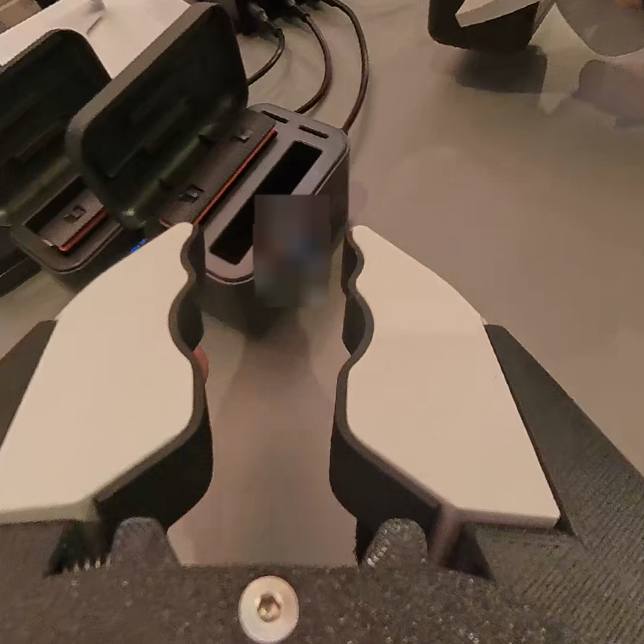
Question: Camera-to-surface at (102, 362) range?
Answer: 0.080 m

Question: what is distance of the surface at (204, 468) to the camera
Answer: 0.078 m

Question: What distance separates the surface at (83, 449) from the camera?
Answer: 0.068 m

